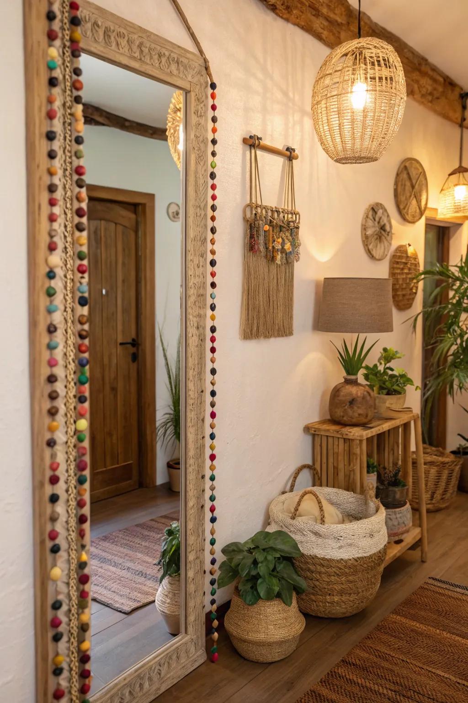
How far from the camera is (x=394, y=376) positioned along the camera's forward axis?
3273 millimetres

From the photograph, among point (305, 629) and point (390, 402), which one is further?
point (390, 402)

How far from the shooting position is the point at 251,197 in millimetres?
2504

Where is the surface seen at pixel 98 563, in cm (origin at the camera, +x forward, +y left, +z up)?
(189, 41, -64)

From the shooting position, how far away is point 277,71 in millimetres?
2639

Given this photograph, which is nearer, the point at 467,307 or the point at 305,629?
the point at 305,629

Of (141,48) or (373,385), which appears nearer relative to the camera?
(141,48)

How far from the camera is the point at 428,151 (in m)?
4.07

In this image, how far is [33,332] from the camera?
5.29ft

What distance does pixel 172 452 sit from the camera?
7.02 ft

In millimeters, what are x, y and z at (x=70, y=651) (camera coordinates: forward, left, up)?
(1703, 448, -823)

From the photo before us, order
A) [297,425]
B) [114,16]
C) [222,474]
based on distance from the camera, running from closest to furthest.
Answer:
[114,16] < [222,474] < [297,425]

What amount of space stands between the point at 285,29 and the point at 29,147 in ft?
5.19

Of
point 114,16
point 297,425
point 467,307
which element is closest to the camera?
point 114,16

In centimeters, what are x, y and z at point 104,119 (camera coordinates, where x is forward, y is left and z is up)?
(182, 38, 68)

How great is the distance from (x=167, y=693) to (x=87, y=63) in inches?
77.5

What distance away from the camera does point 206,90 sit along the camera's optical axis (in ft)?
7.13

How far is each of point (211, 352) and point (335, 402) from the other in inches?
33.7

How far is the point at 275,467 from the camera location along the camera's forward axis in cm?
276

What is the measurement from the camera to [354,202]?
3293mm

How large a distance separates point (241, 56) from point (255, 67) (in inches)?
4.1

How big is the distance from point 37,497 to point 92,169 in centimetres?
92

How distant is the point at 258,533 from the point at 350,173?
1895mm
